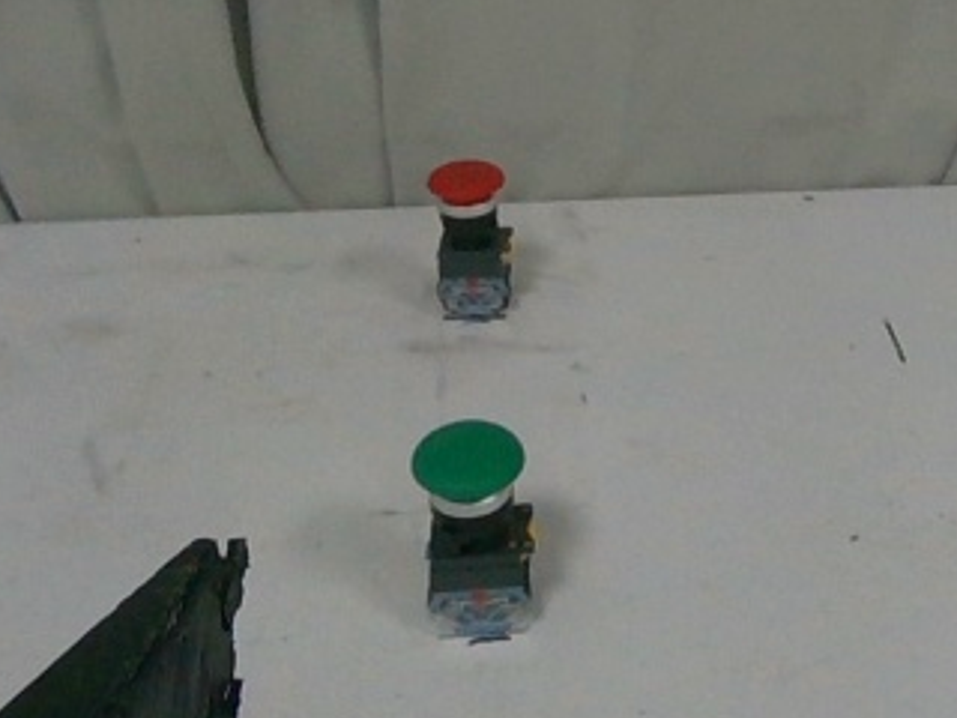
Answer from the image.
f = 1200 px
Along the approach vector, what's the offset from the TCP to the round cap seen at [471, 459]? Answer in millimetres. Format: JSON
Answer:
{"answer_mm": 241}
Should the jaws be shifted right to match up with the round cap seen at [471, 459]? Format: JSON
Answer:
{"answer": false}
